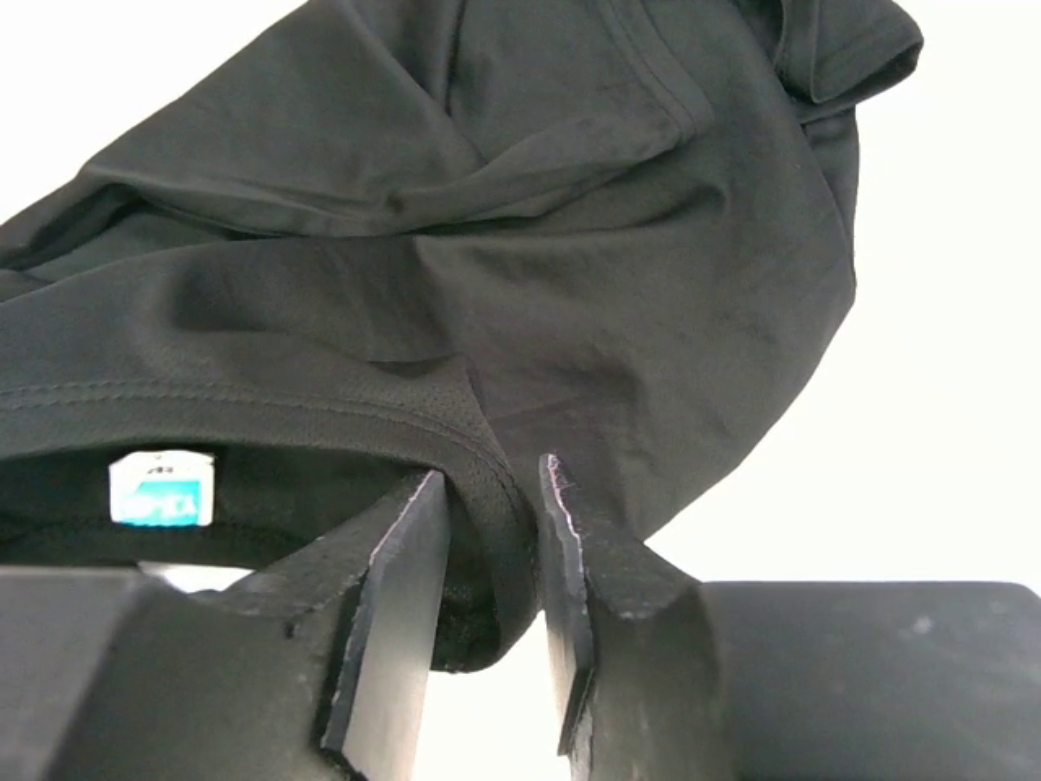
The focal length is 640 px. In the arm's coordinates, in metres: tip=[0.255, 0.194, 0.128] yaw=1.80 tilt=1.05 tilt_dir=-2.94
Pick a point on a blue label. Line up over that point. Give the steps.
Blue label: pixel (160, 503)
Where the gripper would land: (494, 471)
Error right in the picture ≈ -0.102 m
Error up in the picture ≈ -0.008 m
Picture right, in the arm's axes = (cos(yaw), sin(yaw)) = (cos(1.80), sin(1.80)) = (-0.227, 0.974)
Picture up, in the arm's axes = (-sin(yaw), cos(yaw)) = (-0.974, -0.227)
Move = error right × picture right + error up × picture up = -0.102 × (-0.227, 0.974) + (-0.008) × (-0.974, -0.227) = (0.031, -0.098) m
New position = tip + move = (0.255, 0.194) + (0.031, -0.098) = (0.286, 0.096) m
Length of the move = √(0.031² + (-0.098)²) = 0.103 m
Lined up already (within 0.02 m)? 0.103 ≥ 0.02, so no
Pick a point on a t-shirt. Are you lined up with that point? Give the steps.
T-shirt: pixel (457, 236)
Where the gripper would land: (494, 471)
Error right in the picture ≈ -0.017 m
Error up in the picture ≈ 0.100 m
Picture right, in the arm's axes = (cos(yaw), sin(yaw)) = (cos(1.80), sin(1.80)) = (-0.227, 0.974)
Picture up, in the arm's axes = (-sin(yaw), cos(yaw)) = (-0.974, -0.227)
Move = error right × picture right + error up × picture up = -0.017 × (-0.227, 0.974) + 0.100 × (-0.974, -0.227) = (-0.094, -0.039) m
New position = tip + move = (0.255, 0.194) + (-0.094, -0.039) = (0.161, 0.155) m
Length of the move = √((-0.094)² + (-0.039)²) = 0.102 m
Lined up (within 0.02 m)? 0.102 ≥ 0.02, so no
